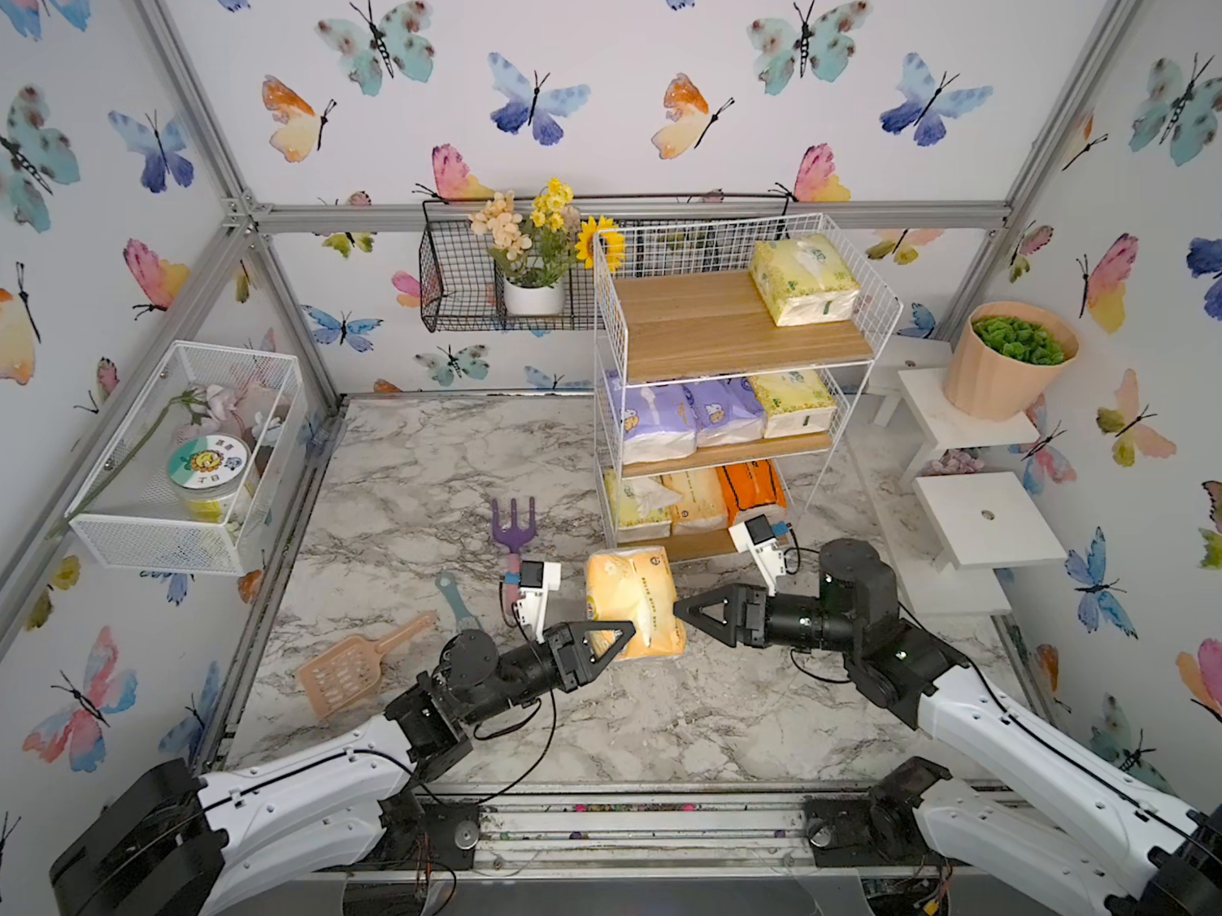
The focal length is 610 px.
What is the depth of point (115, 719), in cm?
71.1
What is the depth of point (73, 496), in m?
0.595
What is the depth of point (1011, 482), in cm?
90.1
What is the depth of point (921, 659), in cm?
57.8
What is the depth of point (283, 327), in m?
1.082
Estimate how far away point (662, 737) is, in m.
0.830
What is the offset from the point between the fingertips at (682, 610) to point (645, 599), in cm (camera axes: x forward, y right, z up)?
-2.8, -4.7, 2.0
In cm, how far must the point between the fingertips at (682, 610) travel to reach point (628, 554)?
9.2
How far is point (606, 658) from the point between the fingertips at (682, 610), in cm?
11.1
